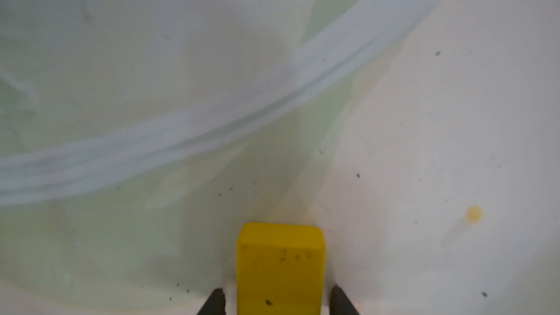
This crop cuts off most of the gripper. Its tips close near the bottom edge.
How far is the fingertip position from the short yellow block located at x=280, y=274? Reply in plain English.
The distance from the fingertips to the short yellow block located at x=280, y=274 is 2.4 cm.
